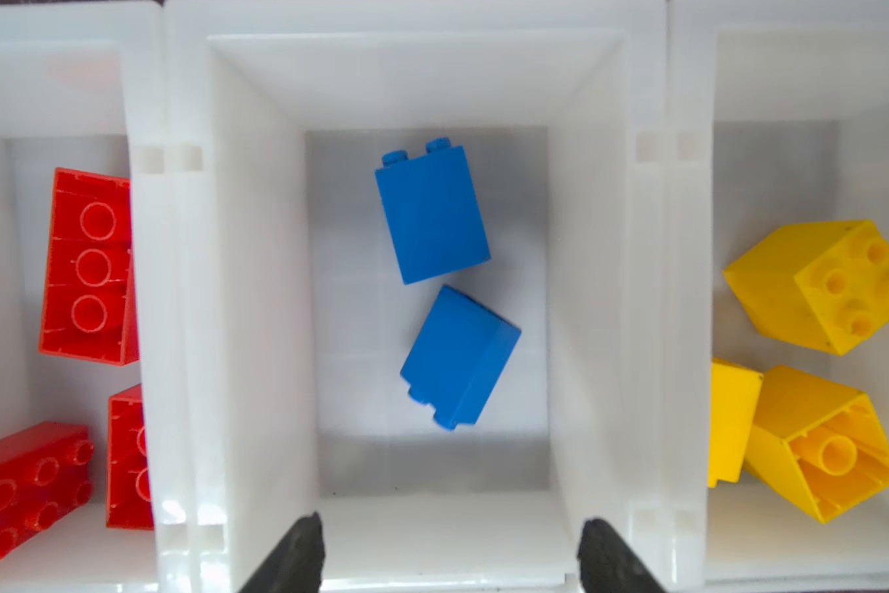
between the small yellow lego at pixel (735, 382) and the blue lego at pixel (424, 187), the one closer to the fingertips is the blue lego.
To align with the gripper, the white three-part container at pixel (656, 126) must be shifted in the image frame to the left.
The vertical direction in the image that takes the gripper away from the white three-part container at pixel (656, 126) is down.
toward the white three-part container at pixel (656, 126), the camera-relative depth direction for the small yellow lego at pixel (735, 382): closer
